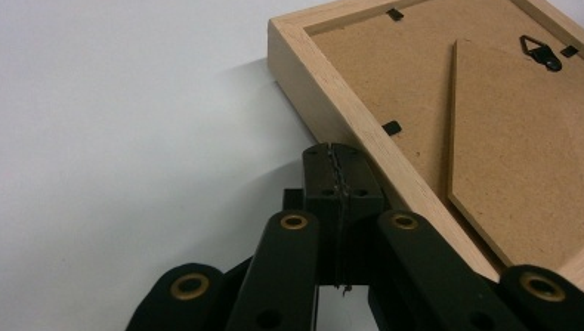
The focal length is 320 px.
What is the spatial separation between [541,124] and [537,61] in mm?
36

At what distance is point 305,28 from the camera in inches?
4.41

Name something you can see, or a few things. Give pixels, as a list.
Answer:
- small black hanger (543, 52)

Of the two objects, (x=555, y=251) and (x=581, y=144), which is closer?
(x=555, y=251)

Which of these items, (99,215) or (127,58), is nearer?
(99,215)

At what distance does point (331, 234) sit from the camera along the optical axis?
0.072 metres

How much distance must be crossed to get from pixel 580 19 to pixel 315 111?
192 millimetres

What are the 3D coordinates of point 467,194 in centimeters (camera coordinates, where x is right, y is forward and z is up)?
(4.9, 8.7, -0.8)

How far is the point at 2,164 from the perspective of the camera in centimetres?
11.2

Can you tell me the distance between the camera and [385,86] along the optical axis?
4.22 inches

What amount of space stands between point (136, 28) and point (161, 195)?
86 mm

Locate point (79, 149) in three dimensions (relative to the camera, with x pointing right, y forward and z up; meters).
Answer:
(-0.077, 0.117, 0.006)

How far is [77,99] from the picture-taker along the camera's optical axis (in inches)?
4.99

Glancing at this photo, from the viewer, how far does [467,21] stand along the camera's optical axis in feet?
0.422

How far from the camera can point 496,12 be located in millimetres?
133

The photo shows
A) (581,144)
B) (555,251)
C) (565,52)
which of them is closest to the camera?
(555,251)

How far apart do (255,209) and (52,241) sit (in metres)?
0.063

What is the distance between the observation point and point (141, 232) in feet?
0.345
